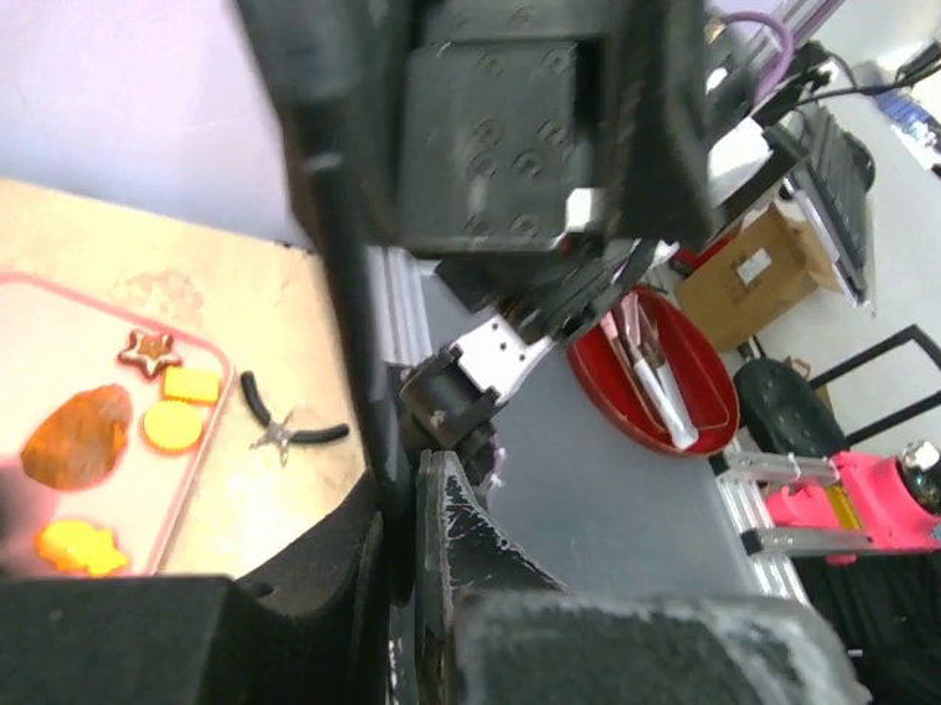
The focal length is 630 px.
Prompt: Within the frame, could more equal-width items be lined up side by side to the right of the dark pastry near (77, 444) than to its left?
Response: Yes

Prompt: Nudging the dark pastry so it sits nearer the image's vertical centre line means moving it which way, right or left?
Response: Right

